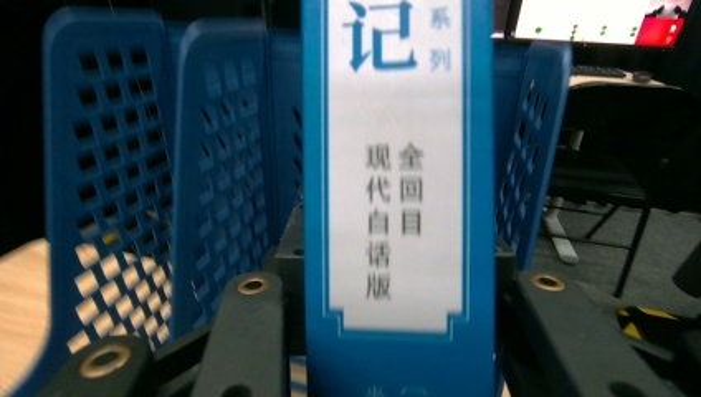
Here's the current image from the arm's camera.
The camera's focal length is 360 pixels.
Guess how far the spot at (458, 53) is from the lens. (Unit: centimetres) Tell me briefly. Relative to the camera, the spot at (458, 53) sits at a depth of 6.3 centimetres.
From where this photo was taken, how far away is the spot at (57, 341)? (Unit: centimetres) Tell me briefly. In this image, the depth of the spot at (57, 341) is roughly 22.0 centimetres.
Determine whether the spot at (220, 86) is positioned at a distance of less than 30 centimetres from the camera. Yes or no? Yes
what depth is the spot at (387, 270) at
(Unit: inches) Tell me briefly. The camera sees the spot at (387, 270) at a depth of 2.6 inches.
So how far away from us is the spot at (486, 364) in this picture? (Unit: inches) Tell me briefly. The camera sees the spot at (486, 364) at a depth of 2.5 inches.
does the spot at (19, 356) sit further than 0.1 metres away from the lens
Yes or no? Yes
